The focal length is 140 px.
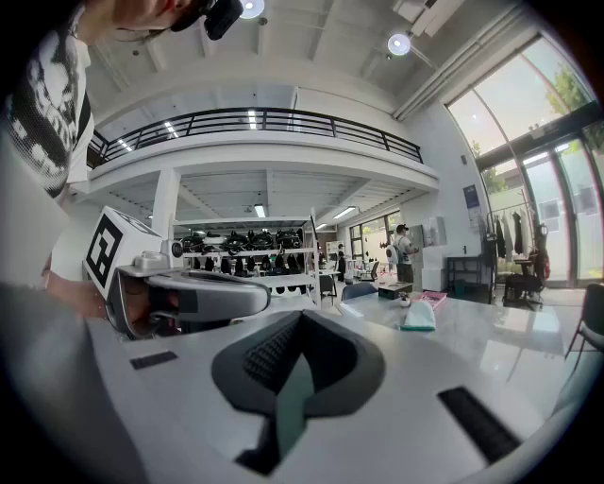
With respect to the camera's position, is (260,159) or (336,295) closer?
(260,159)

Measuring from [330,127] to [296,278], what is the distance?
109.52 inches

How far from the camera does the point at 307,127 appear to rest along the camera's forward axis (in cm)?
216.2

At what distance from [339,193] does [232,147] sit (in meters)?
2.710

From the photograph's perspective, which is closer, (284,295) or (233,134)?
(233,134)

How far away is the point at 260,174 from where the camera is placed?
2478 millimetres

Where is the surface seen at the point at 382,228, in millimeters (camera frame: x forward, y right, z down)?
(4619, 2822, -343)

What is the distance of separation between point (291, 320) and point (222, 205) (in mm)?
4300

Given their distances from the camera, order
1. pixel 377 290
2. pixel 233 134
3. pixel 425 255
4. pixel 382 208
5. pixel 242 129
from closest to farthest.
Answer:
pixel 377 290 < pixel 233 134 < pixel 242 129 < pixel 425 255 < pixel 382 208

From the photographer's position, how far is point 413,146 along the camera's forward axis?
2776 millimetres

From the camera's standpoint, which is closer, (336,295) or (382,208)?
(336,295)

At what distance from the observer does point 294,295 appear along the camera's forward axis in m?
2.342

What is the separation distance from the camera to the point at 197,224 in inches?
64.35

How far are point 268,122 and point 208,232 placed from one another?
2098 millimetres

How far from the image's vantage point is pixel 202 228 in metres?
1.890

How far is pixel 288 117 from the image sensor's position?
2.053 m

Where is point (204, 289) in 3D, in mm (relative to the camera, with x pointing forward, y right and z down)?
(89, -72, 38)

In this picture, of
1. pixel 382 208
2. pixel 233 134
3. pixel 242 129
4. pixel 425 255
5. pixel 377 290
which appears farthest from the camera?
pixel 382 208

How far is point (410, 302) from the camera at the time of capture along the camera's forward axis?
27.22 inches

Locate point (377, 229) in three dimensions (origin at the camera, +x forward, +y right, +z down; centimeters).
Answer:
(473.4, 269.6, -31.5)

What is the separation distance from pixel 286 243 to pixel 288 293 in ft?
3.280

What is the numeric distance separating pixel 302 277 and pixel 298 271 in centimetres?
31.2

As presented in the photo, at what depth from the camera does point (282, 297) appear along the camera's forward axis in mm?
2236
